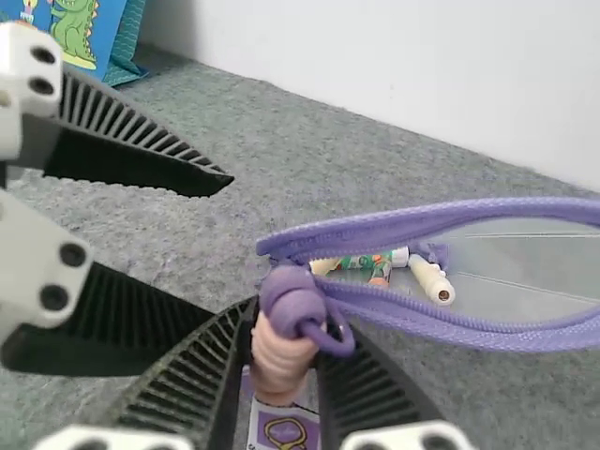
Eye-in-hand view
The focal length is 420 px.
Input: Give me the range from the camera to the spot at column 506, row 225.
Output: 37.9 centimetres
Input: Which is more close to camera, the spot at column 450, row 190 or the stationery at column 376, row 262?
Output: the stationery at column 376, row 262
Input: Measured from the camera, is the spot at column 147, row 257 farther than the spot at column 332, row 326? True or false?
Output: true
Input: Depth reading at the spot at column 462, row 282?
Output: 32.6 centimetres
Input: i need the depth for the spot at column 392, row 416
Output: 8.3 centimetres
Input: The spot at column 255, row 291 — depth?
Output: 30.3 centimetres
